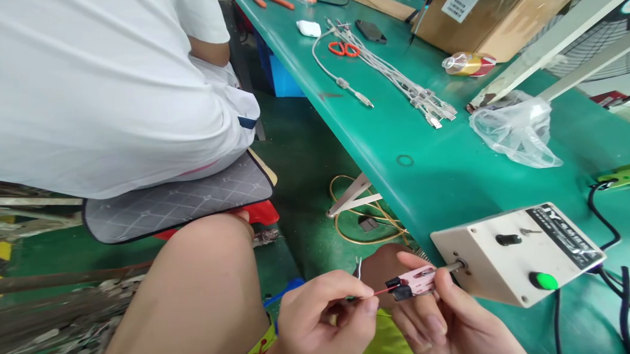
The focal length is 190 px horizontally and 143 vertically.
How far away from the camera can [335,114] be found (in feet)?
1.109

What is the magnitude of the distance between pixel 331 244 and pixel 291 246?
0.643 feet

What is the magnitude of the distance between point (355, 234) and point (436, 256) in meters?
0.825

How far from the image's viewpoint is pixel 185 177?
46.9 centimetres

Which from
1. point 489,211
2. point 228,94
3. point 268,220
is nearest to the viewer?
point 489,211

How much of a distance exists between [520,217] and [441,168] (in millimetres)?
138

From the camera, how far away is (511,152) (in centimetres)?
32.3

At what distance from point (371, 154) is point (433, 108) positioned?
0.244m

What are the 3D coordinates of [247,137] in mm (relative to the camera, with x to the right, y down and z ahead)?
(-166, -132, 524)

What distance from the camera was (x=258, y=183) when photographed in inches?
20.79

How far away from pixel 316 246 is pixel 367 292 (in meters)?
0.851

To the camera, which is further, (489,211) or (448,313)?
(489,211)

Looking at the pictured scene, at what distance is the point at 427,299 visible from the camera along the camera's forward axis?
0.136 metres

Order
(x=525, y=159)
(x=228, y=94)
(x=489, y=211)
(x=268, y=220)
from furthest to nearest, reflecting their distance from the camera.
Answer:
1. (x=268, y=220)
2. (x=228, y=94)
3. (x=525, y=159)
4. (x=489, y=211)

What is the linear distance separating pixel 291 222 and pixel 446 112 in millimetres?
904

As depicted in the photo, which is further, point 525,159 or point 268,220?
point 268,220

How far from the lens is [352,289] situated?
132mm

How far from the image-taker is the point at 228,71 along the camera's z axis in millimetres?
554

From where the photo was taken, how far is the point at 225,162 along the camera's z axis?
0.493 metres

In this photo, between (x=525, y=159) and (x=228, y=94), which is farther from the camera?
(x=228, y=94)

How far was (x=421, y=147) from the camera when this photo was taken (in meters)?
0.312

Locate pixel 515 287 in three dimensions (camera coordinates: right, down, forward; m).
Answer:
(0.171, 0.125, 0.122)

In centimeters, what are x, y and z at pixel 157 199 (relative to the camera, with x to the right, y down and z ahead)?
(-35.0, 7.0, 48.7)
